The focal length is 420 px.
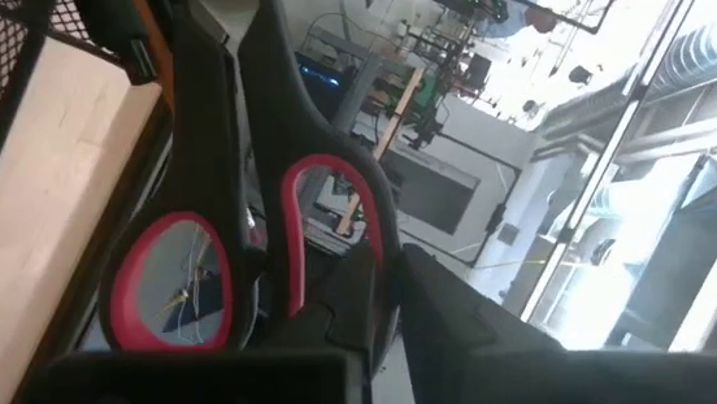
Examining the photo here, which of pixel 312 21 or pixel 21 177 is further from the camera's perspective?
pixel 312 21

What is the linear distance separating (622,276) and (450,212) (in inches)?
51.66

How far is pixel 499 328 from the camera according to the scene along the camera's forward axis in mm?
65

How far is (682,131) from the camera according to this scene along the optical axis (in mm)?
3148

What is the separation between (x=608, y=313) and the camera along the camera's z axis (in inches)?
119.58

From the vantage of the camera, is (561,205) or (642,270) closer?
(642,270)

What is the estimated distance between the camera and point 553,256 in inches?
142.68

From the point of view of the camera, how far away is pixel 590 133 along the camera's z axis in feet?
11.807

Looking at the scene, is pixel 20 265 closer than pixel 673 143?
Yes

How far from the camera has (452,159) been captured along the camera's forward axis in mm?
3617

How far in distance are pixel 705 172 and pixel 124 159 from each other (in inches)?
137.25

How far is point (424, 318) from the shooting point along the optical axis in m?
0.075

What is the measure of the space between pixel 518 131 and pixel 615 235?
42.90 inches

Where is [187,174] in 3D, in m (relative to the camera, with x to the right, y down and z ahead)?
(-0.048, -0.008, 0.117)

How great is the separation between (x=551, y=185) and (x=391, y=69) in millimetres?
1733

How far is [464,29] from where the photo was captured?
3.387 metres

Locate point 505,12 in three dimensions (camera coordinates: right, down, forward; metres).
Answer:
(1.144, -1.475, 3.326)
